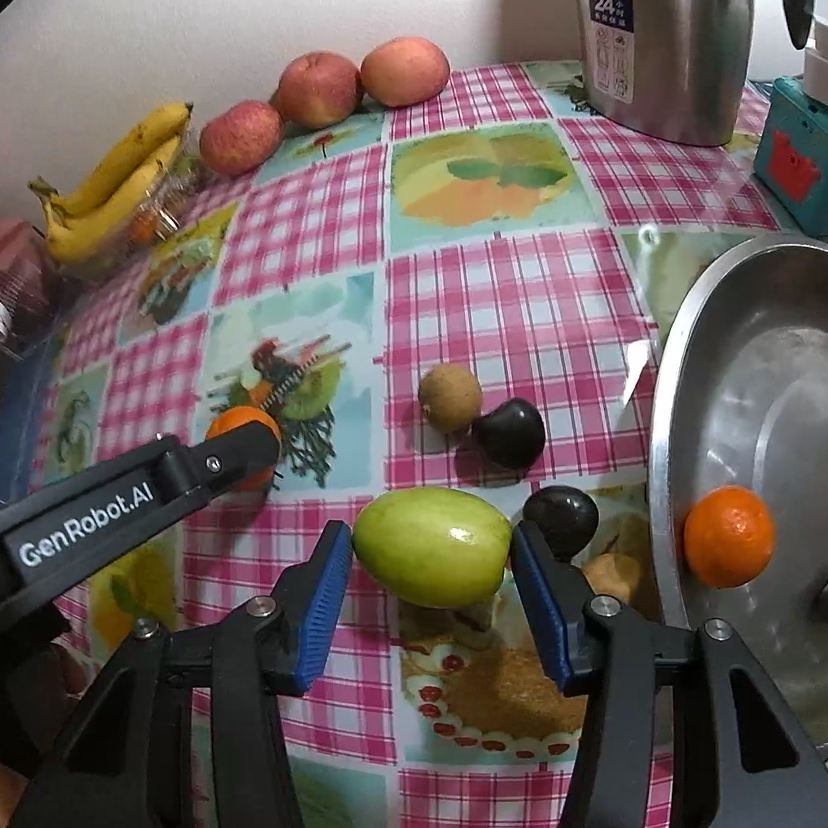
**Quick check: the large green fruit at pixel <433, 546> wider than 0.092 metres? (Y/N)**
N

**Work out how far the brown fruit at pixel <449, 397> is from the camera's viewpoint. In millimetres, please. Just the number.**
149

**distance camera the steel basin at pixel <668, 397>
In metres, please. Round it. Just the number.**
0.12

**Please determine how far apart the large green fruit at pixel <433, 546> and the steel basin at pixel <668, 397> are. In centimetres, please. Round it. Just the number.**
9

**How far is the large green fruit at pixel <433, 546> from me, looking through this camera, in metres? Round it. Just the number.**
0.11

